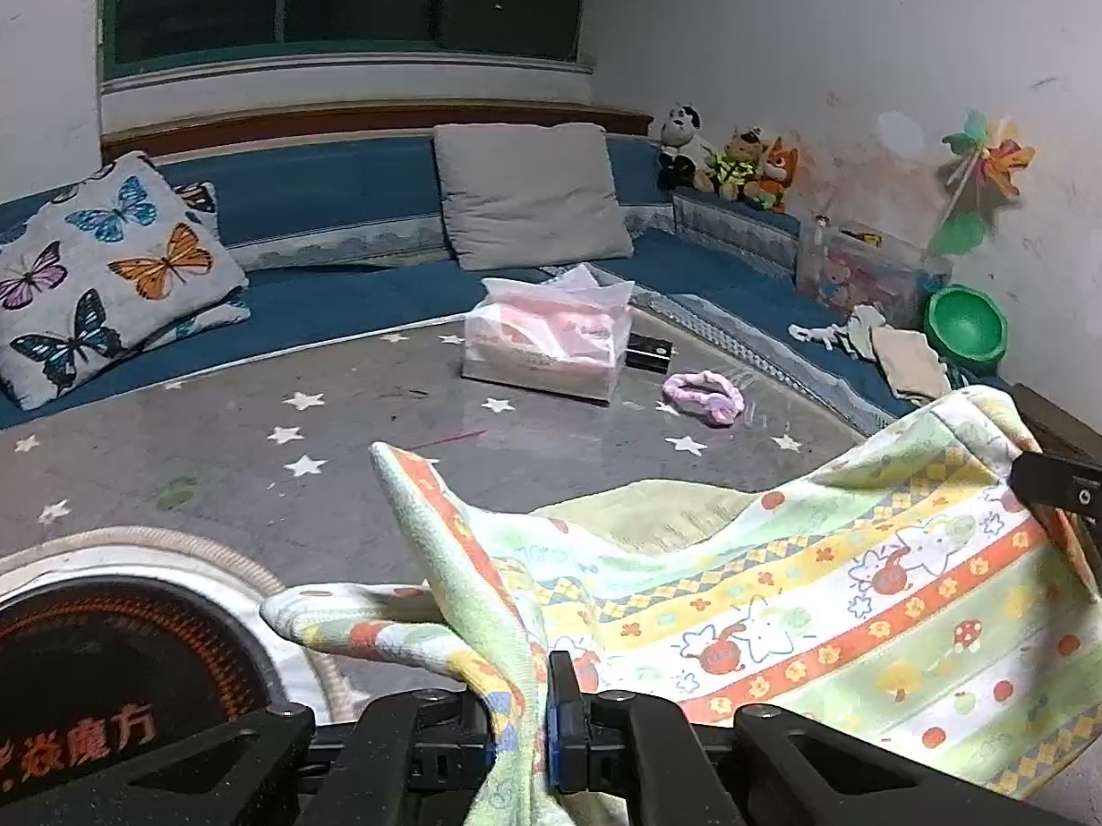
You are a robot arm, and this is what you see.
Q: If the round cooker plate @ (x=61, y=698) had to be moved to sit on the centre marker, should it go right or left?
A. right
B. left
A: A
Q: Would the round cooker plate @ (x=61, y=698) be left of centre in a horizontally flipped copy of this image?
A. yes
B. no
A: B
